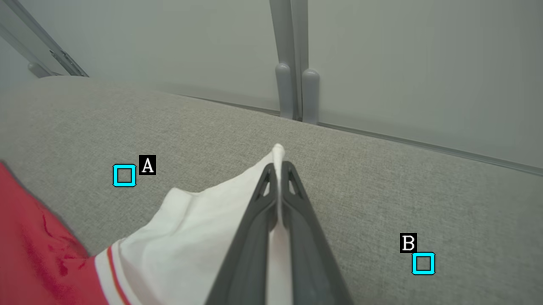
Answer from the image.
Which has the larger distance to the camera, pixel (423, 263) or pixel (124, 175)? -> Pixel (124, 175).
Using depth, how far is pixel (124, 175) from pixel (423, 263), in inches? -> About 10.1 inches.
